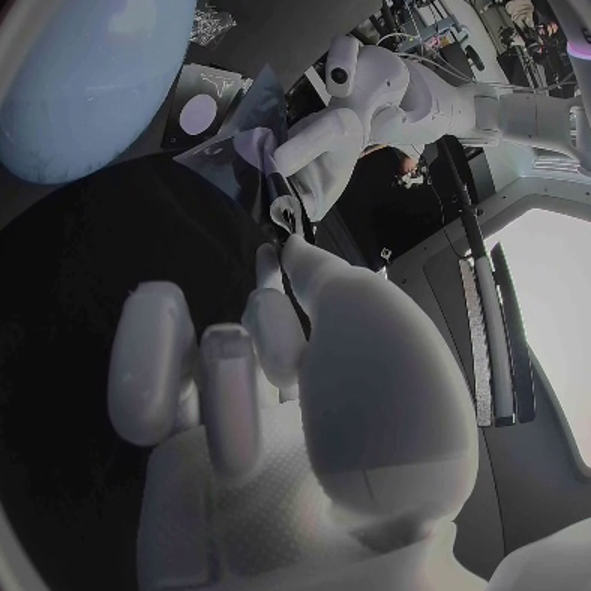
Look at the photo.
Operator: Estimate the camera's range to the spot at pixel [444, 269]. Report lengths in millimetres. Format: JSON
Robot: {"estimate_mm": 1918}
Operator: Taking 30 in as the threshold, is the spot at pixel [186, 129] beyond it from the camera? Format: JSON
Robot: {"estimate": false}
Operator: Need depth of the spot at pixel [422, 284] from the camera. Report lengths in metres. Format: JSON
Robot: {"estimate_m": 2.035}
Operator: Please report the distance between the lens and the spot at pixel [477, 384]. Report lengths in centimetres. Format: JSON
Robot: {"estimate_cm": 31.0}
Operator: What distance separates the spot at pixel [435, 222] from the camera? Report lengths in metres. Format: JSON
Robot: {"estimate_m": 2.365}
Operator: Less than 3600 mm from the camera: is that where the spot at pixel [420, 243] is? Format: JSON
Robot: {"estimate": true}
